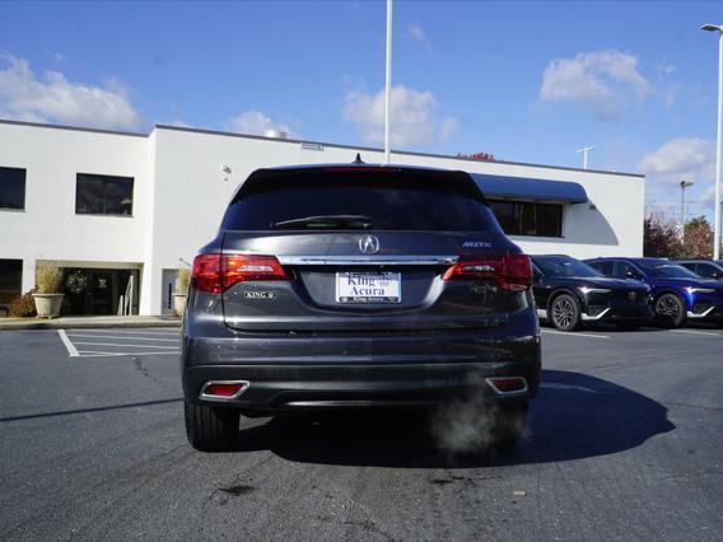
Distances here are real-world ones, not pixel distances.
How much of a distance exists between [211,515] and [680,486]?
2.52 m

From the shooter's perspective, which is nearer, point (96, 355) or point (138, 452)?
point (138, 452)

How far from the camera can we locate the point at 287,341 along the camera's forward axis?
3.54 meters

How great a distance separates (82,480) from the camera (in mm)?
3863

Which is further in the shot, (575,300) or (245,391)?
(575,300)

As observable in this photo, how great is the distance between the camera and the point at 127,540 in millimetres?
3023

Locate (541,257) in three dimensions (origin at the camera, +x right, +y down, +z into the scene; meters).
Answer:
(4.02, -0.30, 15.36)

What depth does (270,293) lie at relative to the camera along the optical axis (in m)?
3.59

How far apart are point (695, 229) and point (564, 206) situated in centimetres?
4508

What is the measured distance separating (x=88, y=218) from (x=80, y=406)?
1759cm

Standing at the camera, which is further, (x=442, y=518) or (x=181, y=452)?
(x=181, y=452)

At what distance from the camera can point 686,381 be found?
7.43 meters

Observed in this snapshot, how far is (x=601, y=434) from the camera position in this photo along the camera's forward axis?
4920 mm

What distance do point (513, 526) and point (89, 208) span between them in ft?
70.8

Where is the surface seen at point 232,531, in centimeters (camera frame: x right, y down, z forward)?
(-58, 117, 312)

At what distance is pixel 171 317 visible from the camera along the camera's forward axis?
2010 centimetres

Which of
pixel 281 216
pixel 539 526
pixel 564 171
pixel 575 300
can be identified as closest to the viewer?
pixel 539 526

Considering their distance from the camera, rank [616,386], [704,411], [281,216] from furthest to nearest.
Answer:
[616,386] > [704,411] > [281,216]

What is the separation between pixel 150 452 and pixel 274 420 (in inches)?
45.5

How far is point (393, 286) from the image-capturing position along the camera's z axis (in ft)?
11.8

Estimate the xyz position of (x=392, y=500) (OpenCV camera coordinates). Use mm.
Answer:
(158, 1165, 3498)

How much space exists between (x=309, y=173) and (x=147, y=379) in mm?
4378

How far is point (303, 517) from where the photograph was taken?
10.8ft
